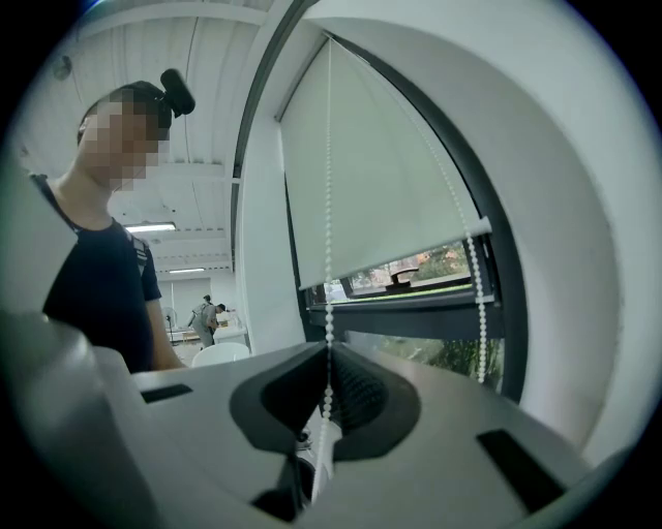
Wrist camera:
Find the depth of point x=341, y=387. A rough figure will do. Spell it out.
Nine centimetres
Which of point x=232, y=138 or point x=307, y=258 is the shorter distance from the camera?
Point x=307, y=258
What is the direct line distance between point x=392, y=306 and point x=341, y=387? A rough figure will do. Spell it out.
Thirty-one centimetres
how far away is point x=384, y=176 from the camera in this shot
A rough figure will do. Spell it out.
Thirty-two centimetres
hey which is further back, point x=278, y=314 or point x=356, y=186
Point x=278, y=314
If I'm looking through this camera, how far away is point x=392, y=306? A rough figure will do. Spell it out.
Thirty-six centimetres
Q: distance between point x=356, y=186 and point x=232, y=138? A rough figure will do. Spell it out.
One hundred fifty-four centimetres
